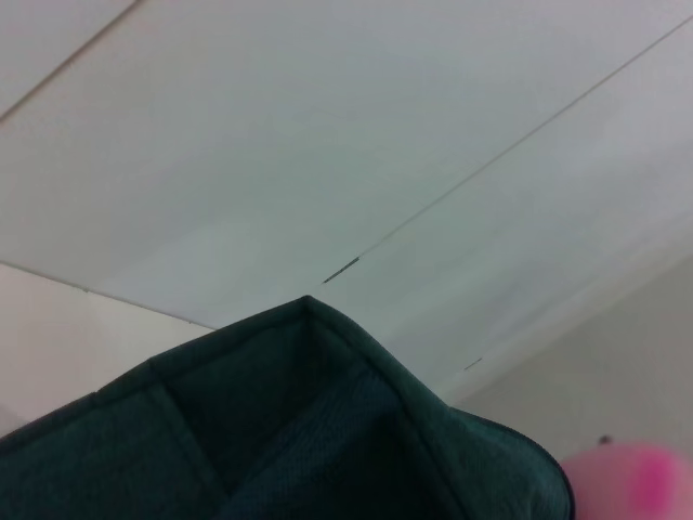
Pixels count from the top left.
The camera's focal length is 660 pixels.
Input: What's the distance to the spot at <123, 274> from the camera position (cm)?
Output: 48.3 cm.
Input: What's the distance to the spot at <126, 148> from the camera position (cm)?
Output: 38.3 cm.
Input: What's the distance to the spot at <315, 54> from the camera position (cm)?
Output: 39.6 cm.
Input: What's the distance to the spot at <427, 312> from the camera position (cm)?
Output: 91.2 cm.
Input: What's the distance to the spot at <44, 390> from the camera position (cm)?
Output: 37.9 cm.
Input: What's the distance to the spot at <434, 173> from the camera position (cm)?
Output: 59.1 cm.
